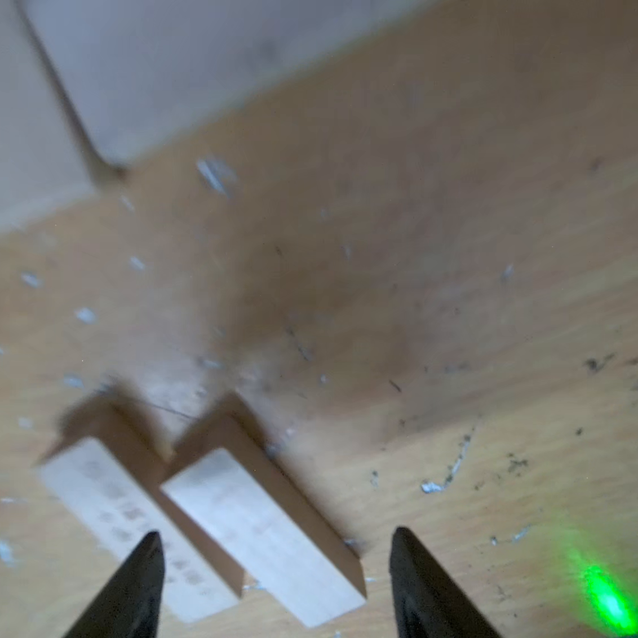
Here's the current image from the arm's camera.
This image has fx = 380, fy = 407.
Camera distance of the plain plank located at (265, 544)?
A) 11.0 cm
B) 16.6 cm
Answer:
A
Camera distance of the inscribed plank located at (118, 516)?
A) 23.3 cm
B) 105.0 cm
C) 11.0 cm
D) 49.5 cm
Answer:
C
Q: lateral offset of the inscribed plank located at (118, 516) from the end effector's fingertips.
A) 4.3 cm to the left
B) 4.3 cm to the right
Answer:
A
